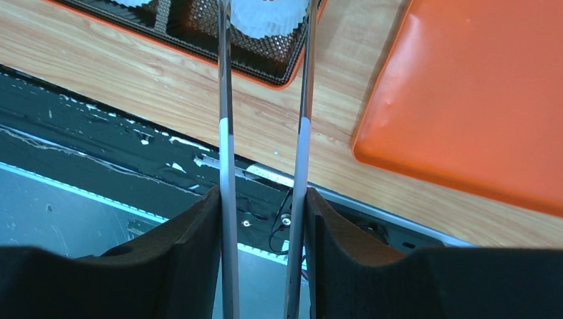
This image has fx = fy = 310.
[request] quick q: pixel (259, 4) farther from cam than pixel (352, 130)?
[reply] no
[request] State how much farther from the camera pixel (103, 147) is than pixel (167, 6). (in inches) Roughly is fine. Tell me briefly.
[reply] Something like 5 inches.
[request] depth from camera for the orange lid near (478, 90)
(in inches) Roughly is fine. Tell me briefly.
[reply] Roughly 11 inches.
[request] Now determine: pixel (198, 266) or pixel (45, 202), which is farther from the camera? Tell me briefly.
[reply] Pixel (45, 202), I'd say.
[request] What depth would a depth sensor at the camera report for pixel (186, 84), in inches? Roughly is fine. Tell me briefly.
[reply] Estimated at 12 inches.
[request] Please compute the straight-line distance between the orange lid near (478, 90) and pixel (259, 4). (in inches) Roughly is fine. Tell me briefly.
[reply] Straight line: 8 inches.
